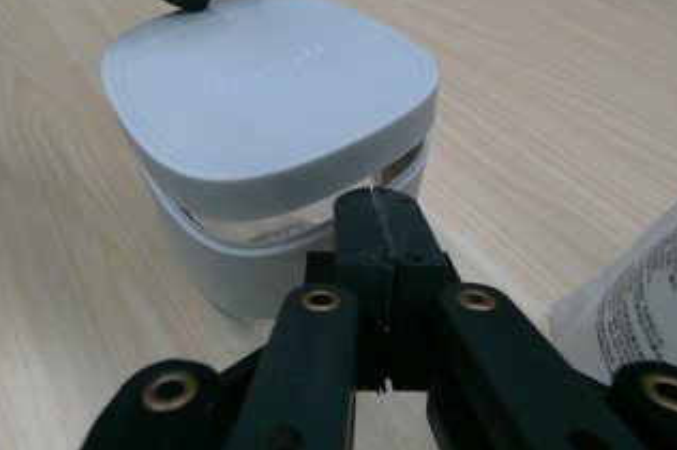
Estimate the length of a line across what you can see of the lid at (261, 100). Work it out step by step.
Real size ≈ 7.9 cm
Opposite edges: (133, 144), (420, 48)
Apparent size = √((420 - 133)² + (144 - 48)²) = 303 px
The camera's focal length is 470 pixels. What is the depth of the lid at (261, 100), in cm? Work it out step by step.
Distance from the camera = focal length · real size / apparent size = 470 · 7.9 / 303 = 12.3 cm
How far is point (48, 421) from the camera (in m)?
0.17
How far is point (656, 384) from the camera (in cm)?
5.6
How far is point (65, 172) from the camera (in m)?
0.25
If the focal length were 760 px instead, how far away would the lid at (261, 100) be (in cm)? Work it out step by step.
Distance from the camera = focal length · real size / apparent size = 760 · 7.9 / 303 = 19.8 cm
